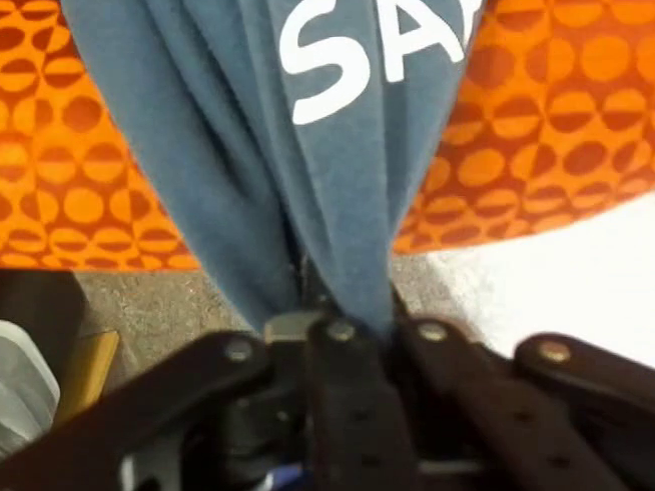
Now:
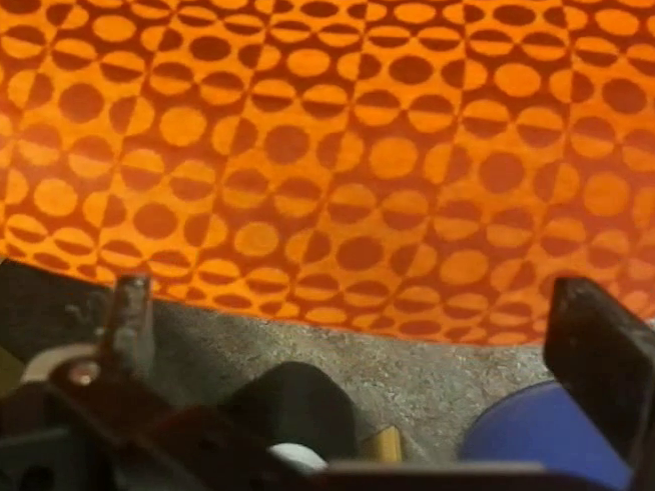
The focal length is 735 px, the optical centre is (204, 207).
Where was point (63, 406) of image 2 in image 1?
on the gripper
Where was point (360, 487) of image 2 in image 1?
on the gripper
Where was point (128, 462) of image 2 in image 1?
on the gripper
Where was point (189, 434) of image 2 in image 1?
on the gripper
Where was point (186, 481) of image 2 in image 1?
on the gripper
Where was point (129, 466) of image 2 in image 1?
on the gripper
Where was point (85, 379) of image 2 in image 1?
on the gripper
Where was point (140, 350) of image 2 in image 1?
on the gripper
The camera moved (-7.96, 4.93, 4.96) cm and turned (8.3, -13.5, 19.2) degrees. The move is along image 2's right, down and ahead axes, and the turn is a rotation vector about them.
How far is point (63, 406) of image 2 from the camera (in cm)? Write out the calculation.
In image 1: it moves with the camera, so can't triangulate
Depth by eye ≈ 11.0 cm
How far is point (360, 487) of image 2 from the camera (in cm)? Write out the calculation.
In image 1: it moves with the camera, so can't triangulate
Depth by eye ≈ 9.0 cm
